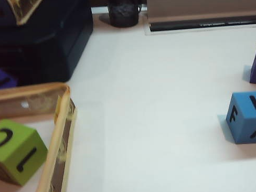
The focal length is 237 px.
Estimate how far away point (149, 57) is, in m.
0.496
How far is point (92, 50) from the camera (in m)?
0.528
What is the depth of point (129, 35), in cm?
57.6
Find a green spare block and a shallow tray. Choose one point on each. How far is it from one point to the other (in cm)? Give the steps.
Green spare block: at (14, 152), depth ≈ 25.6 cm
Shallow tray: at (61, 163), depth ≈ 28.5 cm
Offset across the image ≈ 4.3 cm
Depth offset = 28.5 - 25.6 = 2.9 cm
Distance = sqrt(offset across the image^2 + depth offset^2) = sqrt(4.3^2 + 2.9^2) = 5.2 cm
